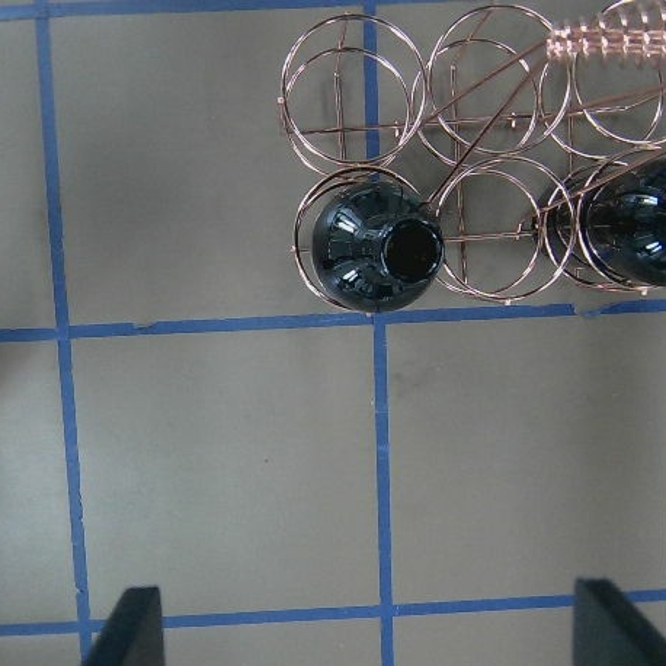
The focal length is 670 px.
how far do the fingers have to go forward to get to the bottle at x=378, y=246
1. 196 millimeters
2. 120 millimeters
2
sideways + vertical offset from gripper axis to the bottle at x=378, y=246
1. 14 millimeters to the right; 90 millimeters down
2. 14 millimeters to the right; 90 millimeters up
2
